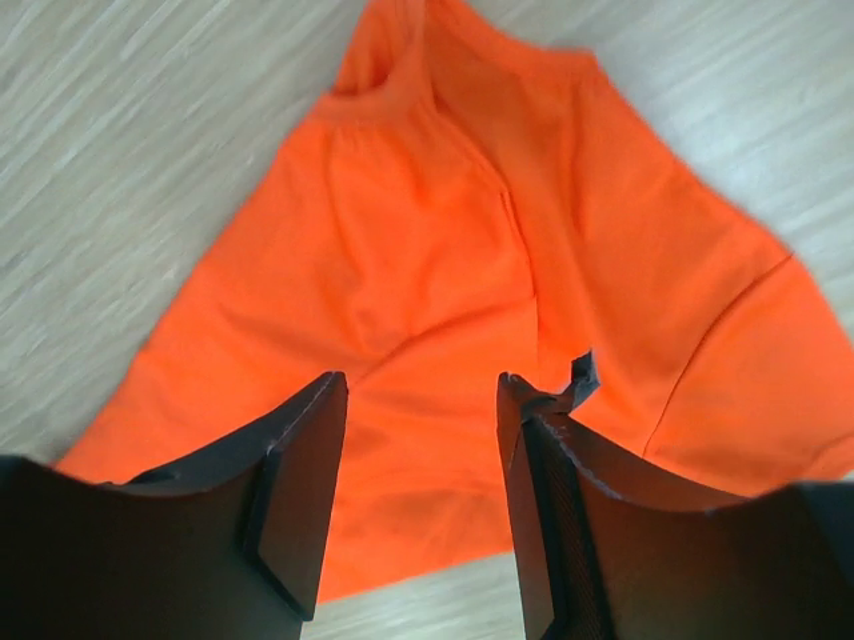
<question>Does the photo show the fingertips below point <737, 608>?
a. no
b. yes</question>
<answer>a. no</answer>
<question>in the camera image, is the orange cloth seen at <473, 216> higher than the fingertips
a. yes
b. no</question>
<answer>a. yes</answer>
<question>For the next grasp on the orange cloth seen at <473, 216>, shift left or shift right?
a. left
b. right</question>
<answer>b. right</answer>
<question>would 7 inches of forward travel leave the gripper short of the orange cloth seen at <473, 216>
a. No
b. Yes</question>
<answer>a. No</answer>
